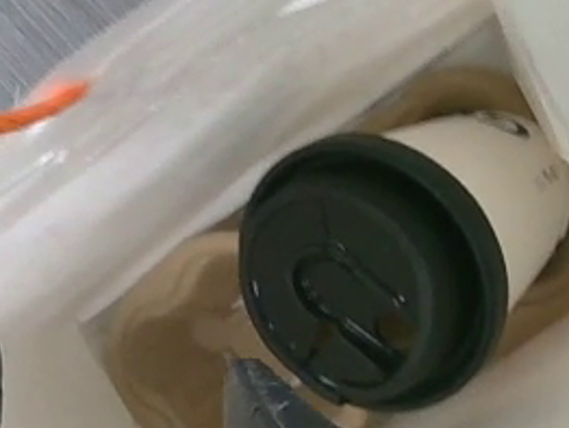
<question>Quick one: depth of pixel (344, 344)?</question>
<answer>265 millimeters</answer>
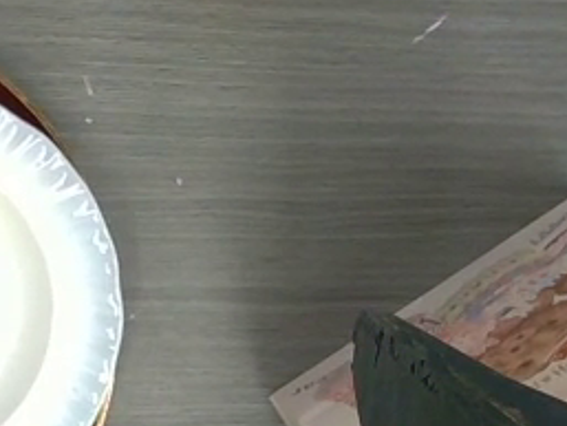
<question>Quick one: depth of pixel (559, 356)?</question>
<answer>306 millimeters</answer>
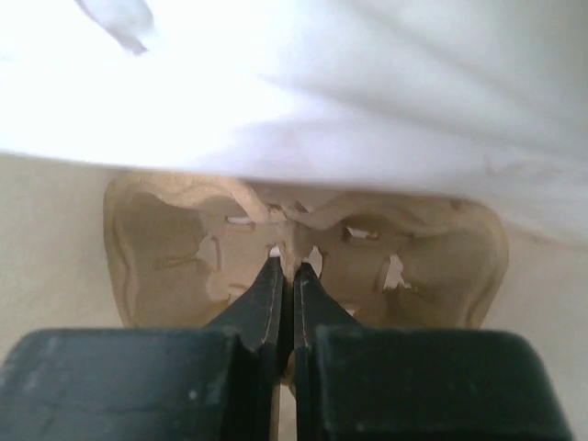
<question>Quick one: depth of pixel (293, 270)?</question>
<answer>120 millimeters</answer>
